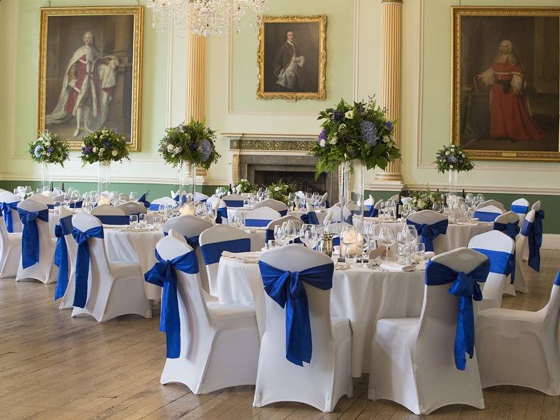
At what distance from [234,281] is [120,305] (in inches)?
88.0

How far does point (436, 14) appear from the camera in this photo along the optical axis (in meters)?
13.8

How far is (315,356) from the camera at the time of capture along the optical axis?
4.40 meters

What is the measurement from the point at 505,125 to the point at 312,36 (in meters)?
3.71

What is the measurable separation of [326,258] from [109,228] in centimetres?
388

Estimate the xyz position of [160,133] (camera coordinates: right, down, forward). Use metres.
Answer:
(-2.20, -1.41, 14.35)

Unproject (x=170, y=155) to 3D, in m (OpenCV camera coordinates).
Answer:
(-1.29, -0.64, 9.14)

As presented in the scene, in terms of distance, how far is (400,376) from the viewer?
14.8 ft

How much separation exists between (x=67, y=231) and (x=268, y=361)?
345cm

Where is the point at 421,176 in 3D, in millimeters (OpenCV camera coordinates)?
(2519, -601, 13928)

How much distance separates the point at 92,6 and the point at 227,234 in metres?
9.71

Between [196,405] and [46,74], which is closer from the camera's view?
[196,405]

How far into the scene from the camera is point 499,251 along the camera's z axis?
548 cm

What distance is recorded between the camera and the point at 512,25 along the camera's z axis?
13.5 m

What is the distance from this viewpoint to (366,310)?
4740 mm

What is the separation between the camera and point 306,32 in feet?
45.7

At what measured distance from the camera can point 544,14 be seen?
1345 cm

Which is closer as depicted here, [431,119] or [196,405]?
[196,405]

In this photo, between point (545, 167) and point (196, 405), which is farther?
point (545, 167)

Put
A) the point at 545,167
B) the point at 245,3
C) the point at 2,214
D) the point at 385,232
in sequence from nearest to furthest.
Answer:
the point at 385,232 < the point at 2,214 < the point at 245,3 < the point at 545,167

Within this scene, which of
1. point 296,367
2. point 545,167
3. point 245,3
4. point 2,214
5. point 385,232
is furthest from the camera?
point 545,167

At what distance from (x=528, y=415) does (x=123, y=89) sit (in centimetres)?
1127

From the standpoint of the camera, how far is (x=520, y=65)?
13526mm
